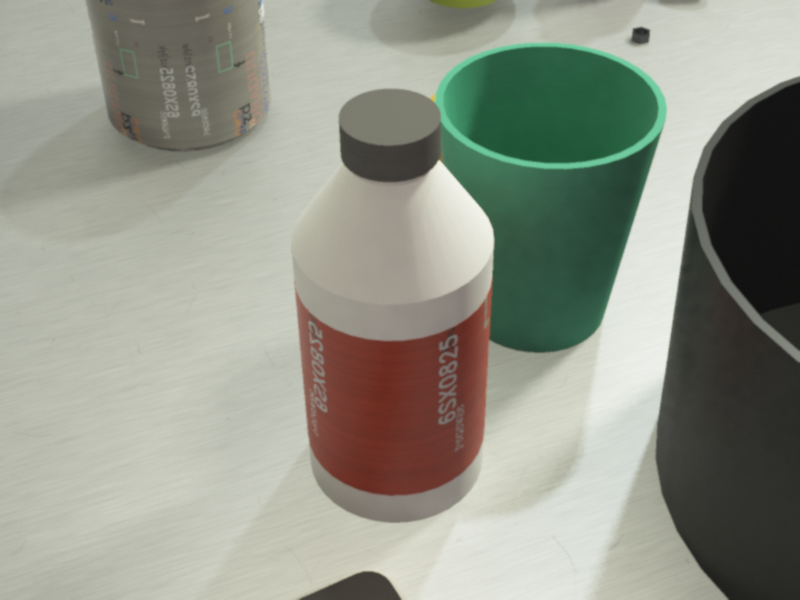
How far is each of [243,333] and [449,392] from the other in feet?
0.450

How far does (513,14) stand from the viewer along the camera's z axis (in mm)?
707

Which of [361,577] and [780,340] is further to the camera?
[361,577]

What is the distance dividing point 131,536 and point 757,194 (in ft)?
0.847

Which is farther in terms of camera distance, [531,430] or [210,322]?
[210,322]

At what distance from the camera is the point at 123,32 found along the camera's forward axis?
22.19 inches

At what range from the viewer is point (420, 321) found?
37.5cm

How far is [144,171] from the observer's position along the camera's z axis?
0.597m

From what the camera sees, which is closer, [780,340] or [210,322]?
[780,340]

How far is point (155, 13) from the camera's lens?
1.814 feet

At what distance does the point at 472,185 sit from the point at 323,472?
4.55 inches

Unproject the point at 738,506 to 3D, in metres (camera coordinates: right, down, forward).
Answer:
(0.105, 0.064, 0.386)

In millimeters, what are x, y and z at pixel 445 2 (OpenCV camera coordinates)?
(25, -165, 692)

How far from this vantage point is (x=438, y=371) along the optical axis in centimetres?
39.2

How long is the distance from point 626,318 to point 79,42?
1.166ft

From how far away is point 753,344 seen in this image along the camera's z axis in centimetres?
34.8

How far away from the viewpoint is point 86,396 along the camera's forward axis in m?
0.486

